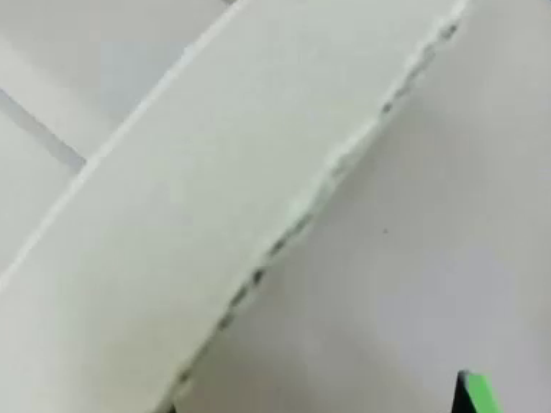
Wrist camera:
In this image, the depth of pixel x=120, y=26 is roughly 28.1 cm.
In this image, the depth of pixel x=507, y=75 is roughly 29.7 cm.
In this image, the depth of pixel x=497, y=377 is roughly 25.4 cm.
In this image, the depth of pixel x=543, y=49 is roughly 30.5 cm.
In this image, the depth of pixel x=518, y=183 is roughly 28.1 cm.
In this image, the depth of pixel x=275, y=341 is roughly 24.9 cm.
